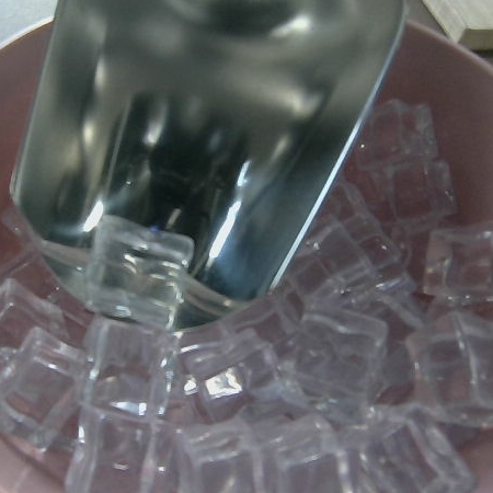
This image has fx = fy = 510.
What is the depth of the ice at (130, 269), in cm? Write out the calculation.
Physical span ~ 3.2 cm
Edge pixels: (90, 260), (184, 283)
Span in pixels = sqrt((184 - 90)**2 + (283 - 260)**2) = 97 px
Depth = focal length * physical span / span in pixels = 510 * 3.2 / 97 = 16.8 cm
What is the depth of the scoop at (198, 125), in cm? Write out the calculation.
Physical span ~ 9.8 cm
Edge pixels: (40, 84), (341, 163)
Span in pixels = sqrt((341 - 40)**2 + (163 - 84)**2) = 311 px
Depth = focal length * physical span / span in pixels = 510 * 9.8 / 311 = 16.1 cm
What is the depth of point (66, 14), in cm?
16.1
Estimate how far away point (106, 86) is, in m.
0.166
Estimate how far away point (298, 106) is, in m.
0.154
